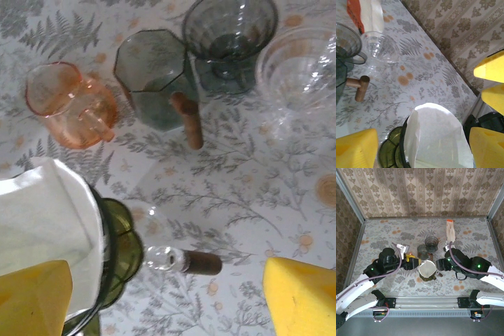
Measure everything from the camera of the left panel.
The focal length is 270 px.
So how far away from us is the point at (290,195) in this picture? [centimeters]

32.0 cm.

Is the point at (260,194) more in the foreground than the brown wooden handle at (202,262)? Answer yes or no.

No.

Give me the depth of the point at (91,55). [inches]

17.1 in.

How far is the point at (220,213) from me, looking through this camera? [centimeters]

33.0 cm.

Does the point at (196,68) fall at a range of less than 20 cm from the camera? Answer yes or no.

No.

